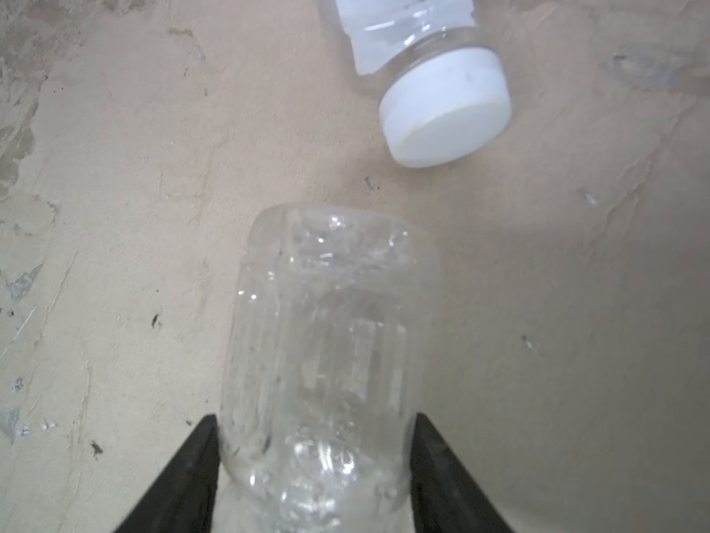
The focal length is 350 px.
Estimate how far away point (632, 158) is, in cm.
12.0
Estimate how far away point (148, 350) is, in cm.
16.7
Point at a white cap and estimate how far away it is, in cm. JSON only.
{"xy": [447, 103], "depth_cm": 10.1}
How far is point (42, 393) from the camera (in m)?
0.183
